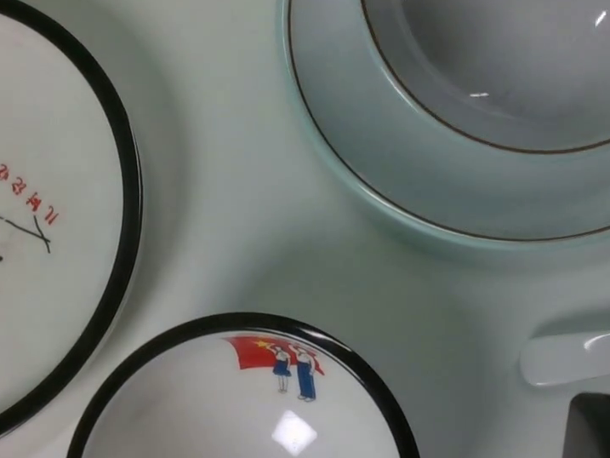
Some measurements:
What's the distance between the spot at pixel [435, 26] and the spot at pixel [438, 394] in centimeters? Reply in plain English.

My estimate is 14.7 centimetres.

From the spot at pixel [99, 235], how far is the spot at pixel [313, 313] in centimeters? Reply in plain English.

Around 9.0 centimetres.

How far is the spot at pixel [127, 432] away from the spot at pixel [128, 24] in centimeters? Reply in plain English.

Around 17.4 centimetres.

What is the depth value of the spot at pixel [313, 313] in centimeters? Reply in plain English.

30.1 centimetres, roughly.

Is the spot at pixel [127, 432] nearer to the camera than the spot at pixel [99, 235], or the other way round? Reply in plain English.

the spot at pixel [127, 432]

